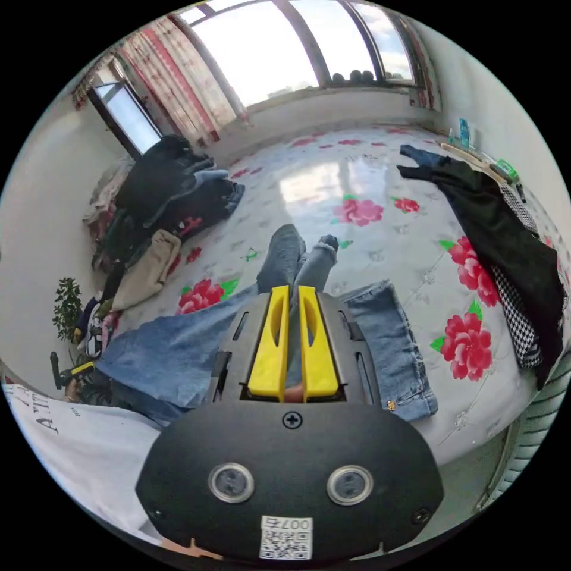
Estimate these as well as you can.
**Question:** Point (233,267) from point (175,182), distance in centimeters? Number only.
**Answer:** 44.3

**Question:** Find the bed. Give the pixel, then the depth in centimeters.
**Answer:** (356,178), 56.1 cm

